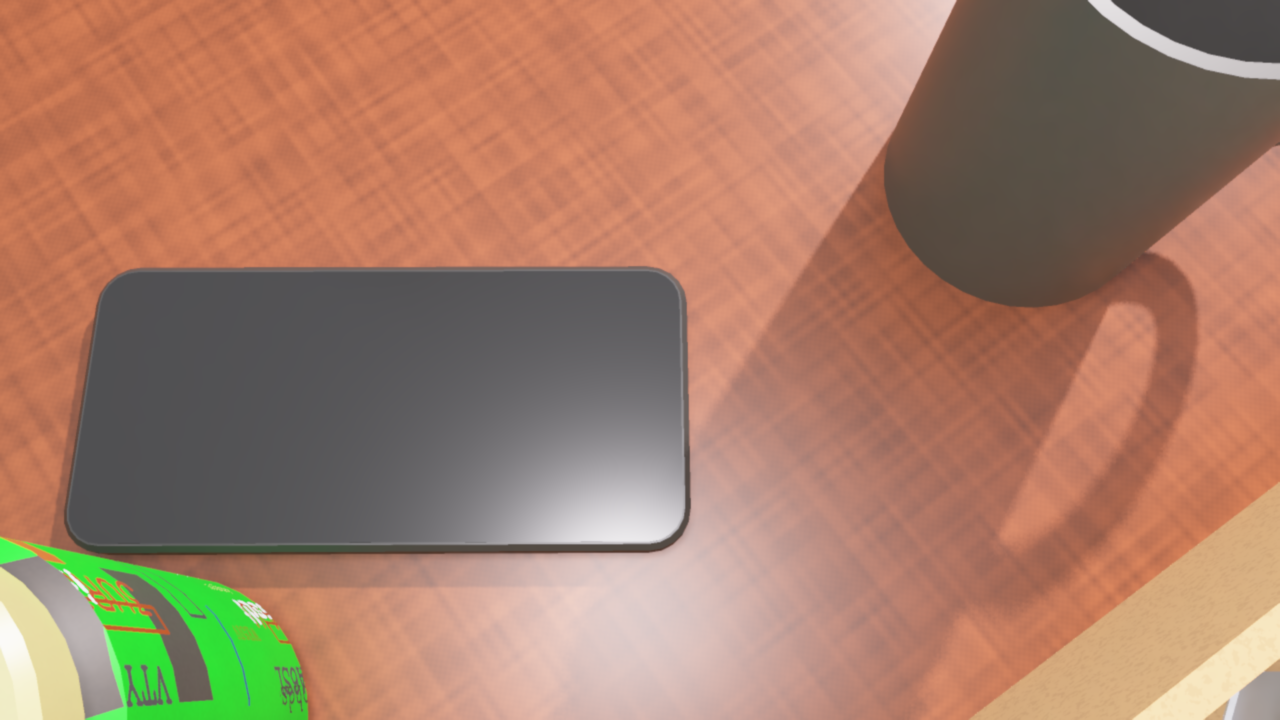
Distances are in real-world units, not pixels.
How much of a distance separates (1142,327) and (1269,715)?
0.325 feet

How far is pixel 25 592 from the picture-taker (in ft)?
0.497

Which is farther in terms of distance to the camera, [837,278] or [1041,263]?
[837,278]

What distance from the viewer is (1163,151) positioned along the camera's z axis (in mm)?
194

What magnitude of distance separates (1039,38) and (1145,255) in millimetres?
116

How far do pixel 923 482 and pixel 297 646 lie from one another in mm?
160

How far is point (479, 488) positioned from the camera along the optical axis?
0.829ft

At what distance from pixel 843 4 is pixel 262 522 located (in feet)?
0.707

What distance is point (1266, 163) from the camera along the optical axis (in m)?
0.289

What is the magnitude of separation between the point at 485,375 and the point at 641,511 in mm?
52

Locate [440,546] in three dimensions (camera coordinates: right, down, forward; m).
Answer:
(-0.048, 0.045, 0.249)

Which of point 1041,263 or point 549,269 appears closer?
point 1041,263

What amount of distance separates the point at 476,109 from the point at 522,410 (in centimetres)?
9.2

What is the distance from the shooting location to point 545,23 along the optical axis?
30.1cm

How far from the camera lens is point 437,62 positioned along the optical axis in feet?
0.973

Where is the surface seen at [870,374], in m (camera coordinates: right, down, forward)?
(0.060, 0.004, 0.270)

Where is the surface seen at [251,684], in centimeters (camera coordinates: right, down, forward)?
(-7.8, 6.6, 20.8)

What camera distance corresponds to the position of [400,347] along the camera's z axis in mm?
263

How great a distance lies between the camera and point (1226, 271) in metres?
0.279

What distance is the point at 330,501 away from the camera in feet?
0.825
